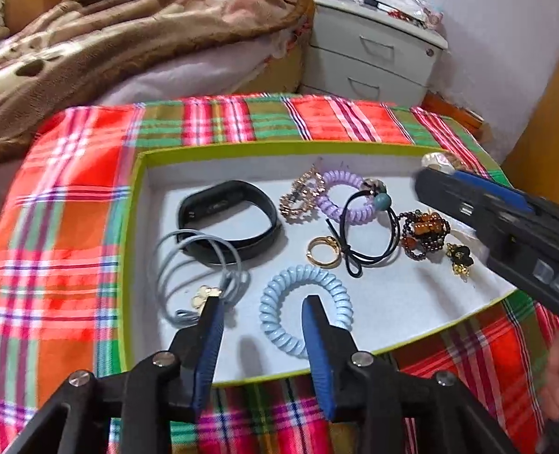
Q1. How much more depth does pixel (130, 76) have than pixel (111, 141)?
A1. 5.4 inches

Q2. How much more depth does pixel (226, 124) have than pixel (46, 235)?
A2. 3.9 inches

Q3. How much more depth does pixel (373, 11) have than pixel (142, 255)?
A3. 18.0 inches

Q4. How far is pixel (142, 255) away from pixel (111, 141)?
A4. 5.1 inches

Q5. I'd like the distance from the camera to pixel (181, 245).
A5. 5.7 inches

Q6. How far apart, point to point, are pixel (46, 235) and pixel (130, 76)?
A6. 12.4 inches

